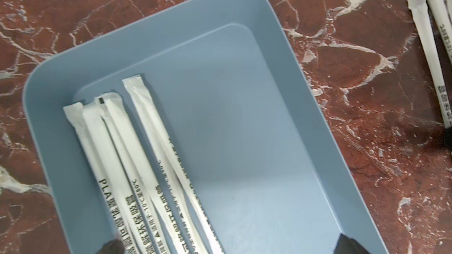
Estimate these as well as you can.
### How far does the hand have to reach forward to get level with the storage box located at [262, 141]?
10.9 cm

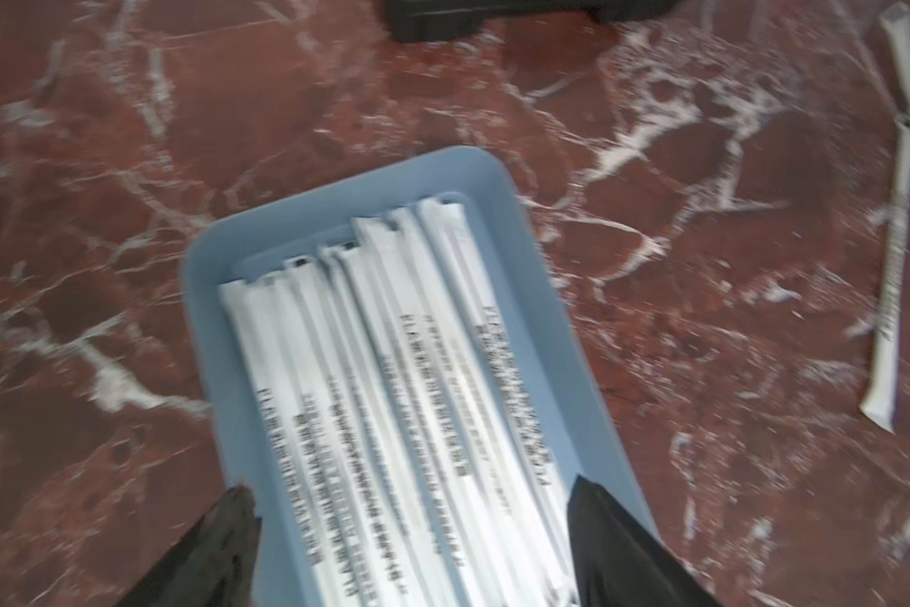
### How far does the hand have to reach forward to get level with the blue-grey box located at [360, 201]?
17.8 cm

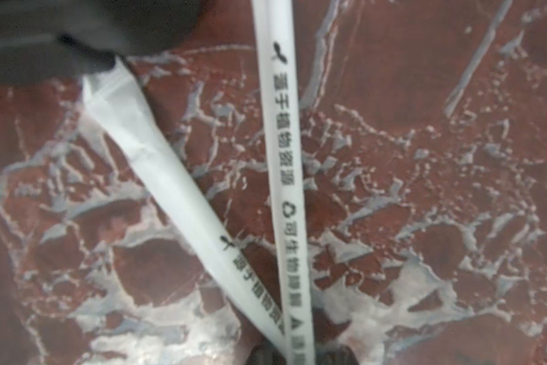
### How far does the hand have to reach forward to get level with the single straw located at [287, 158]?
1.7 cm

